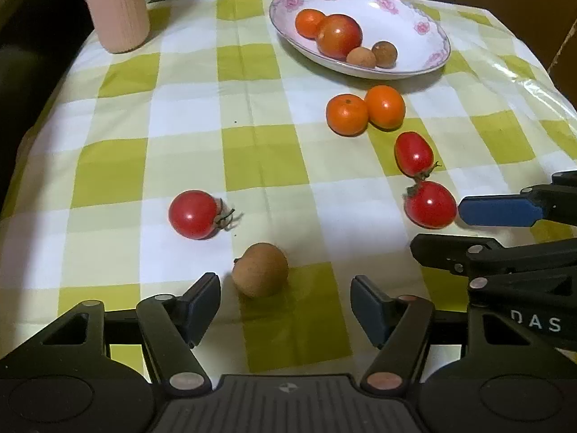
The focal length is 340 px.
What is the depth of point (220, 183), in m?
0.220
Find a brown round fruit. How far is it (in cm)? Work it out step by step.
Location: (260, 273)
Edges: (241, 292), (281, 251)
Apparent size = sqrt((281 - 241)^2 + (292 - 251)^2) = 57 px
Actual size ≈ 3.1 cm
Depth = focal length * actual size / apparent size = 340 * 3.1 / 57 = 18.5 cm
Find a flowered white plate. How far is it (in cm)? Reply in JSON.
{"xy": [421, 44], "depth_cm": 31.1}
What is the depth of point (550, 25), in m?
0.551
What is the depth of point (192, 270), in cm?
18.7
